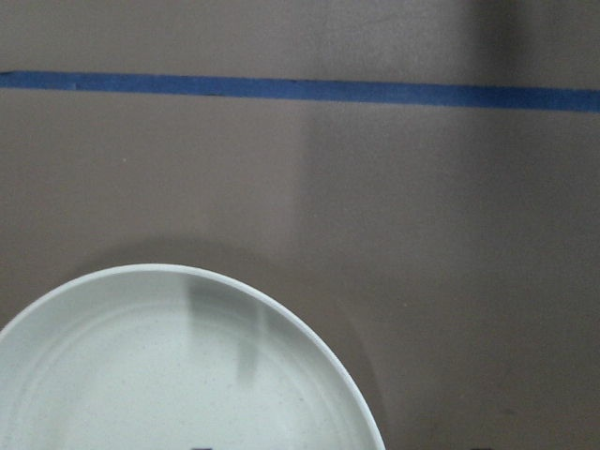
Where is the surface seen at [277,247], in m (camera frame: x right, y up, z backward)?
(-0.011, -0.011, -0.200)

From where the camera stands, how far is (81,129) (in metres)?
0.22

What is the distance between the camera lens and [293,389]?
195 mm

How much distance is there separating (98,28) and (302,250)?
0.15 meters

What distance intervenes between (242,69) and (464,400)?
178 millimetres

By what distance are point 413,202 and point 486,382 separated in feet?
0.27

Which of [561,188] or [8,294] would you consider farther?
[8,294]

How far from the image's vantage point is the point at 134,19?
8.52 inches

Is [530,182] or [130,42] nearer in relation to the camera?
[530,182]

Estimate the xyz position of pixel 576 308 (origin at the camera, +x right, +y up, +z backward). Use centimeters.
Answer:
(11.5, -3.6, -18.0)

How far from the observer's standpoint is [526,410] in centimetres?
18.1

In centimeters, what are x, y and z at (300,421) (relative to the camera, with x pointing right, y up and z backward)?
(0.0, -8.8, -19.4)

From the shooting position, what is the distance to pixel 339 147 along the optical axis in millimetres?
197

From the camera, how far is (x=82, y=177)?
0.22 metres

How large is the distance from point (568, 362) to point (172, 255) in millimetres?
181

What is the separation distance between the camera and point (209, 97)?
207 millimetres

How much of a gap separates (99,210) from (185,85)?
7.6 centimetres

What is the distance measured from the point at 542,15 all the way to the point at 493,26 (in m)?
0.02

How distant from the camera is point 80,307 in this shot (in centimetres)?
20.7

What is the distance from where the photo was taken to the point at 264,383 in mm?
199
